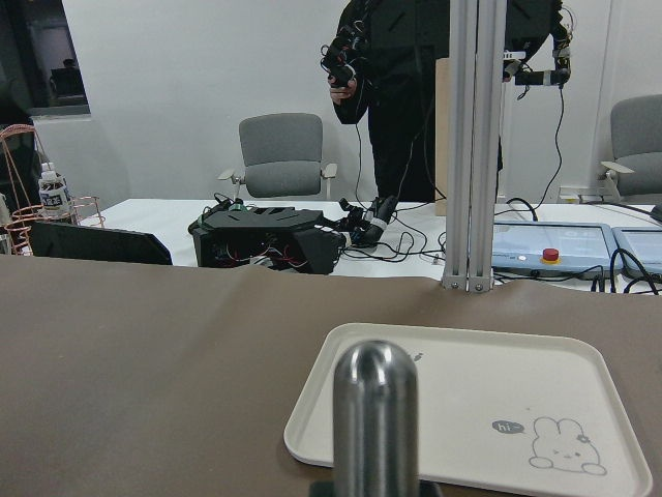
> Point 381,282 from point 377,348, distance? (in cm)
They're about 62.6 centimetres apart.
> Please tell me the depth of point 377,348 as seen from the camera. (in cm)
It's roughly 11.1 centimetres from the lens.
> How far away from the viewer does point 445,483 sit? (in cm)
Maybe 39.3 centimetres.
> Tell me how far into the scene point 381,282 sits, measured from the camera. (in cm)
73.3 centimetres.
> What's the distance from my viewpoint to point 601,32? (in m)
2.191 metres or so.
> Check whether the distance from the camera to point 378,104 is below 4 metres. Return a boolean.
true
